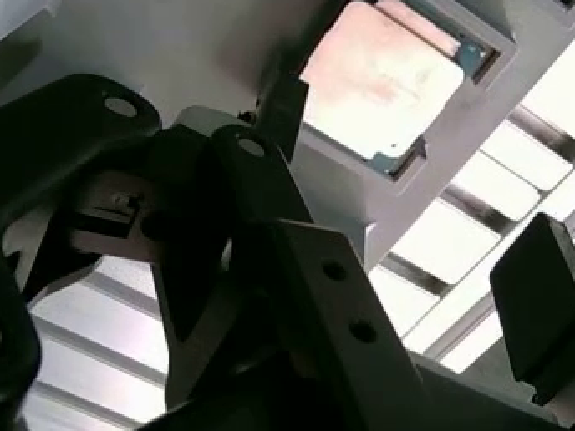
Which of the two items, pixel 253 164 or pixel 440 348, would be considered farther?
pixel 440 348

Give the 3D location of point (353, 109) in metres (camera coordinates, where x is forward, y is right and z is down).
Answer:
(0.209, 0.021, -0.033)

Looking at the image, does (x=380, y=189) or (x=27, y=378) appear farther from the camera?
(x=380, y=189)

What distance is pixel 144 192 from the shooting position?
0.104 m

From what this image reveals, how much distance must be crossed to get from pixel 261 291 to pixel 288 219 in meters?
0.012

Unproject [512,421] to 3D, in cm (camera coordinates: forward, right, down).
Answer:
(8.4, 2.9, 2.7)

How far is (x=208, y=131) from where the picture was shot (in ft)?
0.388

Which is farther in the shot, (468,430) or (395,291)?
(395,291)

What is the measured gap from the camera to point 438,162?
23.2cm

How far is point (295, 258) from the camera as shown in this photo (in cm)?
8.7

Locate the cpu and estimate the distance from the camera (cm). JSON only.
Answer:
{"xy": [386, 86], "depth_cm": 20.2}

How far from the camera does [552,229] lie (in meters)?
0.138

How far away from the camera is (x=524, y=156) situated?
23.6 cm

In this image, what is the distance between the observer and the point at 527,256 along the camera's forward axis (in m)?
0.142

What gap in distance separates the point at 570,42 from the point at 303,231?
0.497ft

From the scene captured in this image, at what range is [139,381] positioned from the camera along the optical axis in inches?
12.75

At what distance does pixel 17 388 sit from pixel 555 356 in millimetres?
97

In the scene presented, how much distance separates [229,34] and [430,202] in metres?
0.093
